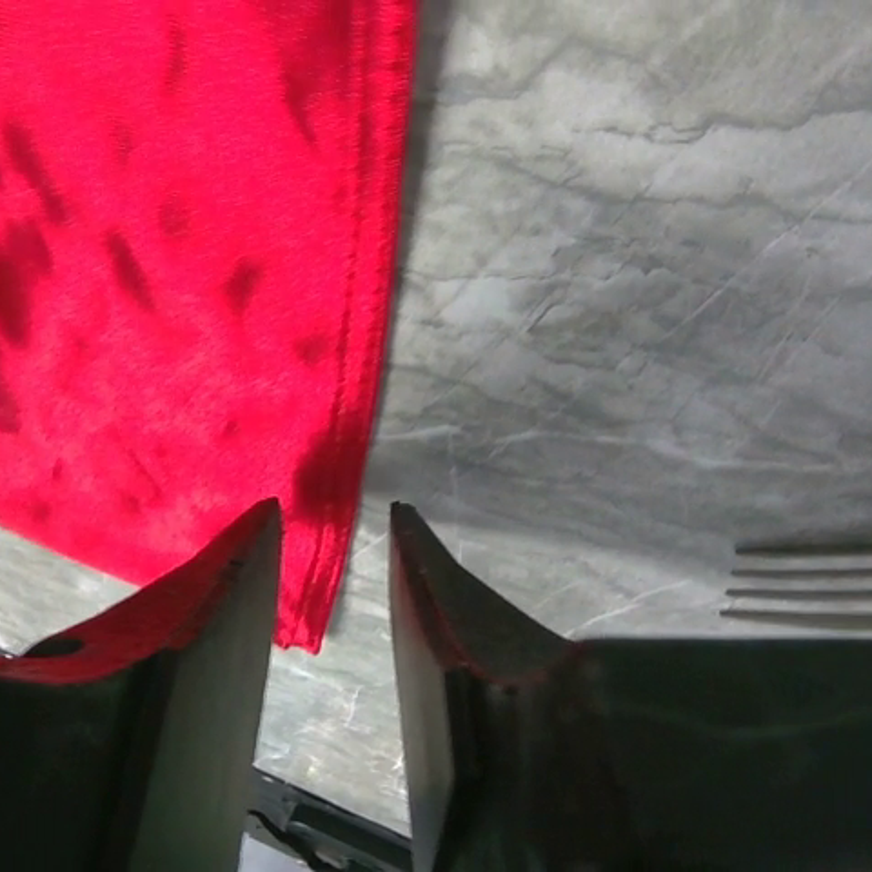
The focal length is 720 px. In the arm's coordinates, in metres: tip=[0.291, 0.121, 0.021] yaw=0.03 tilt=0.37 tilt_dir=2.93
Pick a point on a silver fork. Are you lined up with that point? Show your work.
Silver fork: pixel (834, 585)
Going straight down, the gripper lands at: (347, 491)
Offset right in the image ≈ 0.090 m
Offset up in the image ≈ 0.013 m (measured in the arm's xy plane; from this camera angle, the point appears below the landing spot)
Image right, in the arm's axes = (cos(yaw), sin(yaw)) = (cos(0.03), sin(0.03)) = (1.000, 0.030)
Image up, in the arm's axes = (-sin(yaw), cos(yaw)) = (-0.030, 1.000)
Move = offset right × image right + offset up × image up = 0.090 × (1.000, 0.030) + 0.013 × (-0.030, 1.000) = (0.090, 0.016) m
Target = tip + move = (0.291, 0.121) + (0.090, 0.016) = (0.381, 0.137) m
Distance to move = √(0.090² + 0.016²) = 0.091 m
Lined up (within 0.02 m)? 0.091 ≥ 0.02, so no
